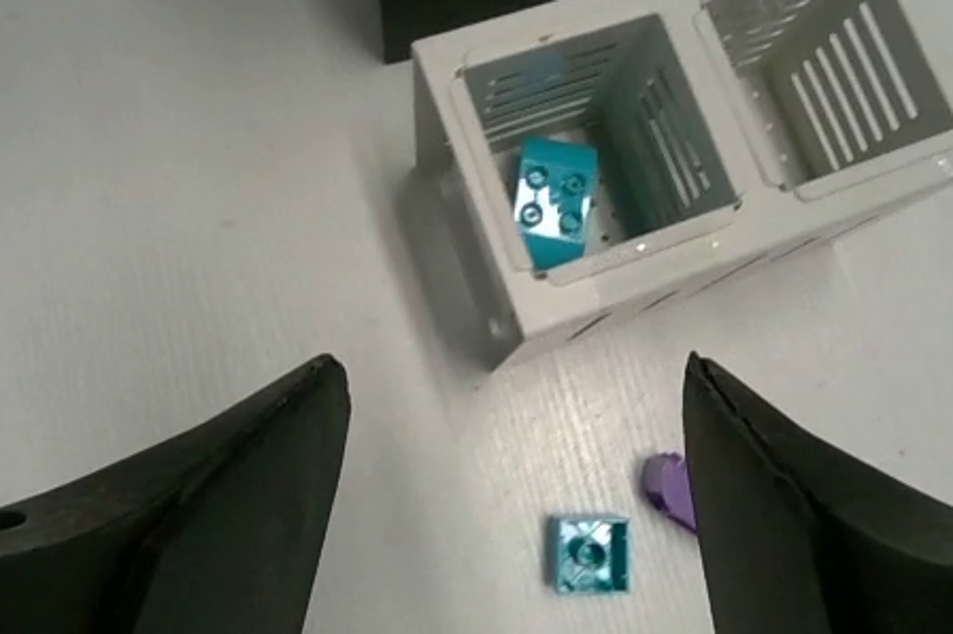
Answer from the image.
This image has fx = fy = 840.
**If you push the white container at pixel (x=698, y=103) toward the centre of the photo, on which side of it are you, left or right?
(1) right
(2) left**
1

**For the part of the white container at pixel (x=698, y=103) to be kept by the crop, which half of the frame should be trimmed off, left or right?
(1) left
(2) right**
1

